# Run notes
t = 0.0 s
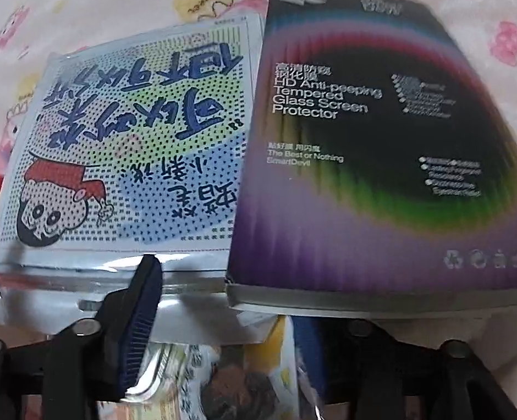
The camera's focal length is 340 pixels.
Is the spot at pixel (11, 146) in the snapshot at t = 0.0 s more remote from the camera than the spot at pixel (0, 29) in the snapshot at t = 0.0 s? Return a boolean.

false

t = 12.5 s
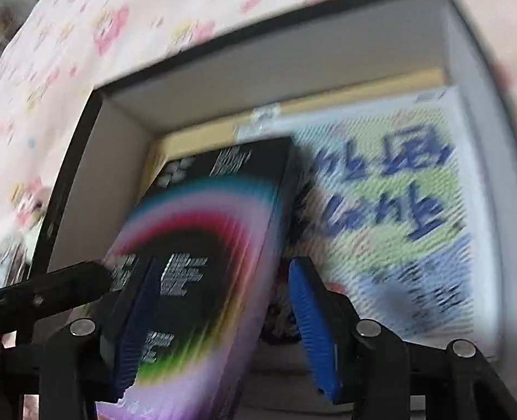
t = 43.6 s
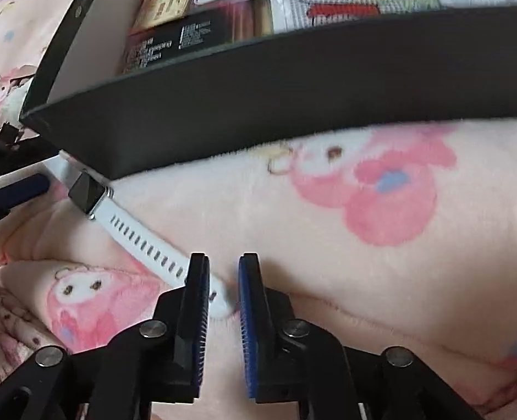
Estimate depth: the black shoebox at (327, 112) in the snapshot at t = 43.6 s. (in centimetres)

13.6

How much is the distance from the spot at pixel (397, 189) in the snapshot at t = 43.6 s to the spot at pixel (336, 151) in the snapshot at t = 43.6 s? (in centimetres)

3.0

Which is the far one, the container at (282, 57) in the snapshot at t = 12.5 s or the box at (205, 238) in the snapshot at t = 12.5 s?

container

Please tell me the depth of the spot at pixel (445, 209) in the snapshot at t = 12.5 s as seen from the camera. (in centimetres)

16.9

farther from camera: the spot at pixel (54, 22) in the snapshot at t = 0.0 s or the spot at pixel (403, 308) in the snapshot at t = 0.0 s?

spot at pixel (54, 22) in the snapshot at t = 0.0 s

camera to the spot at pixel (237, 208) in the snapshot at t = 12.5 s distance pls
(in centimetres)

18.6

